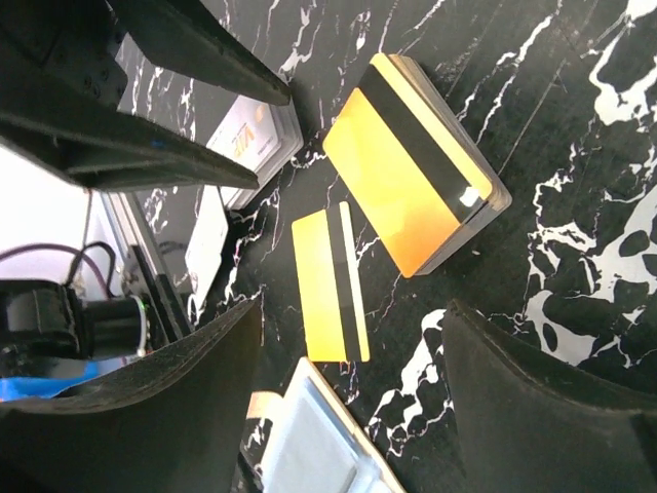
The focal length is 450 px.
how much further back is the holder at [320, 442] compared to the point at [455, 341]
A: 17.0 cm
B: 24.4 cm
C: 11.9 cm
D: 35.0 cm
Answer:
C
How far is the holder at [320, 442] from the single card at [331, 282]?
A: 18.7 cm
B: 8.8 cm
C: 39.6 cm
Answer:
B
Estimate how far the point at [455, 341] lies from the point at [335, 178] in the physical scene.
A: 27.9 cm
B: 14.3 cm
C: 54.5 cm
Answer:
B
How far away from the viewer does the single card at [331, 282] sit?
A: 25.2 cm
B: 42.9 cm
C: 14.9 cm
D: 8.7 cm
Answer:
A
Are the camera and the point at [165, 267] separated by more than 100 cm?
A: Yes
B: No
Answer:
B
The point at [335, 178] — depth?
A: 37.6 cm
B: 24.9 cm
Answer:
B
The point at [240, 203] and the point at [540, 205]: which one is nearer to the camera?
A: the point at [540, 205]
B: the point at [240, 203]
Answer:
A
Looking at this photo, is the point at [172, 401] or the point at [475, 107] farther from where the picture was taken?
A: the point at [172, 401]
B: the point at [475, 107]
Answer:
B
